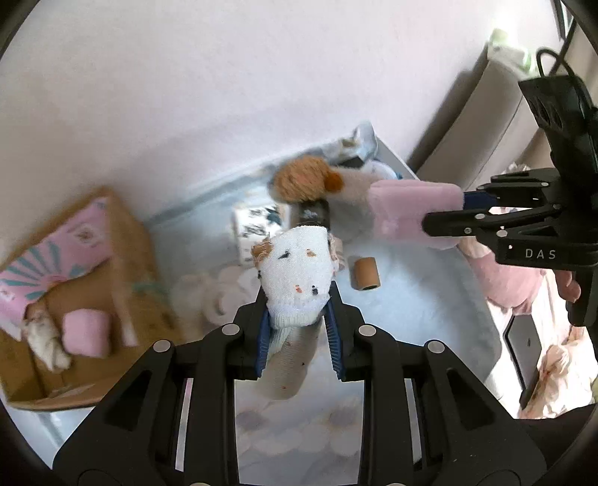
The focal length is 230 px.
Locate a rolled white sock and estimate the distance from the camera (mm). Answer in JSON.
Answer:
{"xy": [295, 277], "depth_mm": 100}

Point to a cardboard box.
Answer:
[123,262]

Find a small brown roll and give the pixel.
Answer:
(364, 272)

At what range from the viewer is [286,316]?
0.10 m

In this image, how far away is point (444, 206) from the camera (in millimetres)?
141

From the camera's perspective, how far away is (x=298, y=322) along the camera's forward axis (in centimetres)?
9.9

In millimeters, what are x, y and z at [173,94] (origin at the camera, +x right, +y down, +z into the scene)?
(-116, -139, 157)

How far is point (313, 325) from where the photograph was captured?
0.349 ft

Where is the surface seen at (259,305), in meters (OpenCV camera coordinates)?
(-0.017, 0.027, 0.097)

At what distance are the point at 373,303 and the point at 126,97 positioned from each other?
31.5cm

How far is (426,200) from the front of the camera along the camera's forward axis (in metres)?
0.15

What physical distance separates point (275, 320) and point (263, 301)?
1.0cm

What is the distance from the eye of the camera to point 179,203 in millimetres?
251

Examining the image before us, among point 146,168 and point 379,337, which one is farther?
point 146,168

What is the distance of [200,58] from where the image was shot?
148mm

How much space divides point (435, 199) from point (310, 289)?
0.379 feet

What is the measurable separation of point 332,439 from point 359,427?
0.03m

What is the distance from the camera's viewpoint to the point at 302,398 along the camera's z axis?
0.592ft

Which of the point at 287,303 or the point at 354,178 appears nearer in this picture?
the point at 287,303

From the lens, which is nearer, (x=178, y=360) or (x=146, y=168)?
(x=178, y=360)
